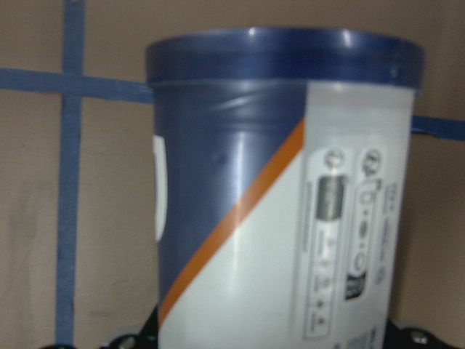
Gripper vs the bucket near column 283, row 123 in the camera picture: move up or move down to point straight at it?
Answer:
The answer is up.
